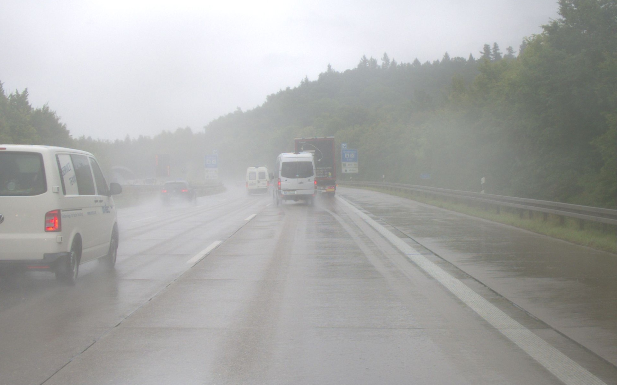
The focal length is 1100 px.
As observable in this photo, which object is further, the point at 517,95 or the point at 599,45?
the point at 517,95

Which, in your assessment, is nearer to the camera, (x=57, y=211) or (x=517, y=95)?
(x=57, y=211)

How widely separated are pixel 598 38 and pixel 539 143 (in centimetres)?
862

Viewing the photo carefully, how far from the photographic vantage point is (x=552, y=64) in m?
45.2

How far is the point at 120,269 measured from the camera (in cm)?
1310

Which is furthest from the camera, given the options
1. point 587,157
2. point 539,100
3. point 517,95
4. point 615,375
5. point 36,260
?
point 517,95

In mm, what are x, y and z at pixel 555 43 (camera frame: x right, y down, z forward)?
(11384, -6583, 50263)

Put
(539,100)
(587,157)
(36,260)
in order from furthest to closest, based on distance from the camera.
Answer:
(539,100) > (587,157) > (36,260)

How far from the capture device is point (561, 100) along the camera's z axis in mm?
47926

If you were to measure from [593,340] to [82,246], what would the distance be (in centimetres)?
732

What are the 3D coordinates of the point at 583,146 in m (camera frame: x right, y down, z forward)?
(10.82, -1.63, 43.01)

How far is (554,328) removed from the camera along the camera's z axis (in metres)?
10.8

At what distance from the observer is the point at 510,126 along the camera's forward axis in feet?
182

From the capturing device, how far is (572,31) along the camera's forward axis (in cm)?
4506

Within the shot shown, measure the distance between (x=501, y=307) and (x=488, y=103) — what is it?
5496cm

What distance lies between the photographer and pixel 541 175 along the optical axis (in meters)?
49.3

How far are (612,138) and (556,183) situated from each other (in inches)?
361

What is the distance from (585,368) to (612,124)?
3302cm

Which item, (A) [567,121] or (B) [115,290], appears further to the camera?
(A) [567,121]

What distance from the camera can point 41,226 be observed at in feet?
42.5

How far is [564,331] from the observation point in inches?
418

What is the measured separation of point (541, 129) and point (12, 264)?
39.6 metres

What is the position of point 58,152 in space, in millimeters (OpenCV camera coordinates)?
(-3136, -456, 13956)
